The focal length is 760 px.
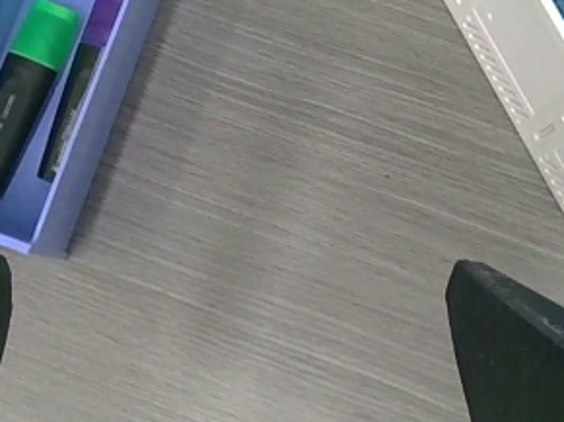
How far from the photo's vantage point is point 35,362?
0.382m

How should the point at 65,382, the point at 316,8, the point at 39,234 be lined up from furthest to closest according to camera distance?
the point at 316,8 > the point at 65,382 > the point at 39,234

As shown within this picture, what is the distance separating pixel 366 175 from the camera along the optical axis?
1.308 ft

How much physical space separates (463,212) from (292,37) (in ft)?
0.421

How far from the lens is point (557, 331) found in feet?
0.347

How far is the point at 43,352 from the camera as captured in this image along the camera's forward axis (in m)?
0.382

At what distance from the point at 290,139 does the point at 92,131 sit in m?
0.103

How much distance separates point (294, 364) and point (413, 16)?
0.194 m

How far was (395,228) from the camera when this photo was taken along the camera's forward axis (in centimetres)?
39.6

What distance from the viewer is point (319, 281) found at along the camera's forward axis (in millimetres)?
392

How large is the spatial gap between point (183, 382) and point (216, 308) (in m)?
0.040

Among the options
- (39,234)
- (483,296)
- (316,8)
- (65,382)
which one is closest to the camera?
(483,296)

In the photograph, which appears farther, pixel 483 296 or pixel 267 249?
pixel 267 249

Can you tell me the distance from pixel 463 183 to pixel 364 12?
0.345 feet

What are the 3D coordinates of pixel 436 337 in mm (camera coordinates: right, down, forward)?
(77, 63, 390)

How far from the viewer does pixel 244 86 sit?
1.318 ft

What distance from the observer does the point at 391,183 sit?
0.399 metres

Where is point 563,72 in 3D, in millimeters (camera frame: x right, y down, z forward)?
(121, -60, 332)

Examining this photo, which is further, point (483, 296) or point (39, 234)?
point (39, 234)

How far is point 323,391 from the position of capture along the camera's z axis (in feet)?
1.265

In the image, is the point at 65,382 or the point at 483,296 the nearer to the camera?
the point at 483,296

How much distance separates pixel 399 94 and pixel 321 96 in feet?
0.135

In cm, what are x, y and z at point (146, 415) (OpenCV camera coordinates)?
(-6.8, 10.2, 38.1)
